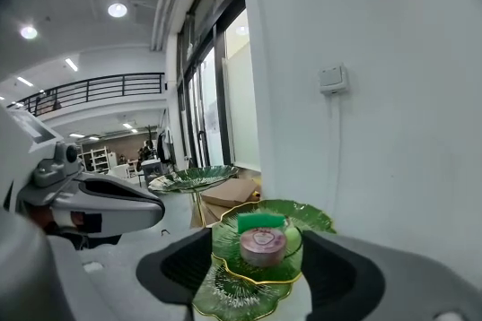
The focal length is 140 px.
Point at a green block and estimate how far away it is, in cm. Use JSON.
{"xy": [261, 221], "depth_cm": 22.2}
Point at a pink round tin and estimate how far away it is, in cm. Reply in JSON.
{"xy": [263, 246], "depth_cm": 16.1}
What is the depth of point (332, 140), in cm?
41.0
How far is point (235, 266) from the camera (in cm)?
14.4
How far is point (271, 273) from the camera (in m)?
0.131
